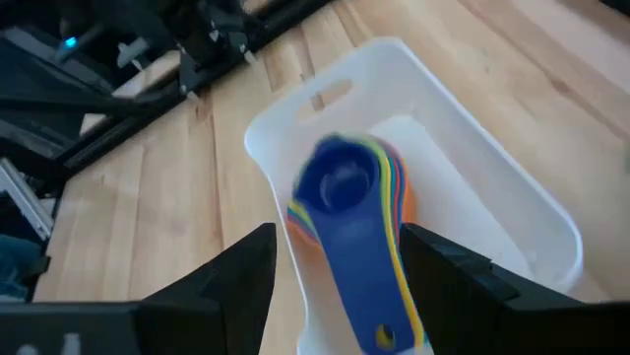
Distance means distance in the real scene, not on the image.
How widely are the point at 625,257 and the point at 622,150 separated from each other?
2.81 inches

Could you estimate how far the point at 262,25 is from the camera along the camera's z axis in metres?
0.464

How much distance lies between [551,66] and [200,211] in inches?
14.26

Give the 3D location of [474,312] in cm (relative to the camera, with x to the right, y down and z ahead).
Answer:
(3.4, 2.7, 6.6)

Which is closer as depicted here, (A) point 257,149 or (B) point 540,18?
(A) point 257,149

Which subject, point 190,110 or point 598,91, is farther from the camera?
point 190,110

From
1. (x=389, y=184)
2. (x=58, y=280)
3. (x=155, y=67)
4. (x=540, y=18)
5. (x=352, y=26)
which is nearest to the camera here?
(x=389, y=184)

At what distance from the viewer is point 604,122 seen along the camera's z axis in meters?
0.216

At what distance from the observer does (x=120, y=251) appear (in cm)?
40.2

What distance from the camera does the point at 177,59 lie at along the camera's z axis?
1.923 feet

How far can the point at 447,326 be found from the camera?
0.077m

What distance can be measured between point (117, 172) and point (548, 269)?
0.552 meters

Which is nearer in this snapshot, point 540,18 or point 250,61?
point 540,18

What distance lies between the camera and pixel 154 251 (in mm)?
371

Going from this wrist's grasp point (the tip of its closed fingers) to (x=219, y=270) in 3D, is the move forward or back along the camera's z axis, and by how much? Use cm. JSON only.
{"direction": "back", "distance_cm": 3.9}

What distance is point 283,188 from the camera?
0.257 m

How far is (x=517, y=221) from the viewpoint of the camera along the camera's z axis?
0.205 meters

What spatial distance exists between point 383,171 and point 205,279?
0.469 feet

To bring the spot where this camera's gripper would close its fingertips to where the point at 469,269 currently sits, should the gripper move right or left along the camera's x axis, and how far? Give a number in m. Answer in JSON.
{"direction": "right", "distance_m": 0.024}

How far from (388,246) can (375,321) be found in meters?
0.038

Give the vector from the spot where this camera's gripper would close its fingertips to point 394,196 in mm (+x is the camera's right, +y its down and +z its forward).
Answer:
(37, -9, 74)

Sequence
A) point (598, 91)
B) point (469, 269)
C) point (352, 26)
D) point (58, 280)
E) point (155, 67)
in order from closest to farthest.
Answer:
point (469, 269) → point (598, 91) → point (352, 26) → point (58, 280) → point (155, 67)

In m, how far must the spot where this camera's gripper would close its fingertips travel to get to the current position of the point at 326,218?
0.083

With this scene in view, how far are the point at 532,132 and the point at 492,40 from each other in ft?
0.349

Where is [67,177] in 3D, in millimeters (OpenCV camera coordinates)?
(-432, -6, 557)

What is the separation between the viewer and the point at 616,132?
210 mm

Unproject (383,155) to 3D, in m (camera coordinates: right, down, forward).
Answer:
(0.045, -0.016, 0.199)
